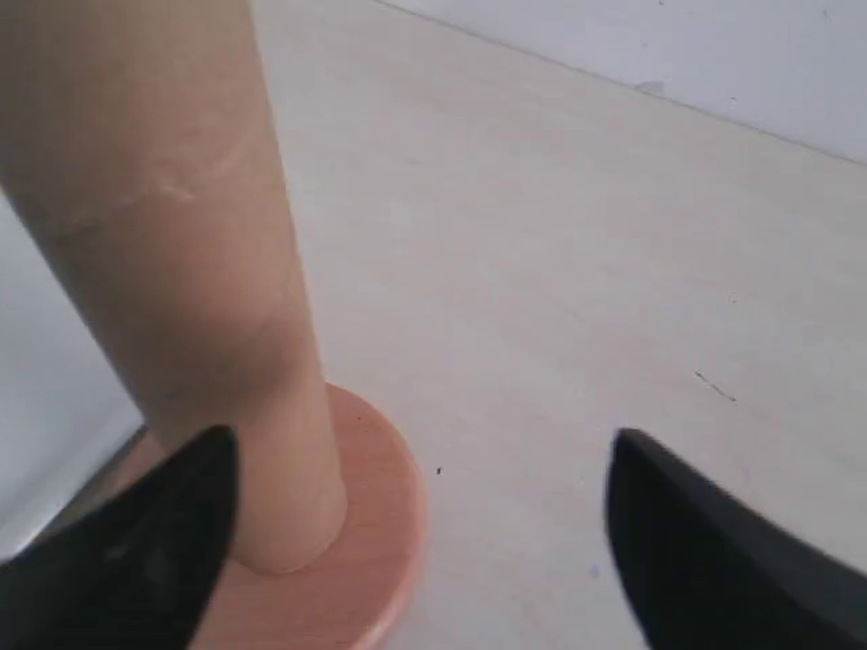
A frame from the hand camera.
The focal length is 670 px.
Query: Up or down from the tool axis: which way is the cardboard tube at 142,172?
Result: up
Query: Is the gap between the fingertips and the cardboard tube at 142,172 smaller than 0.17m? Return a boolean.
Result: true
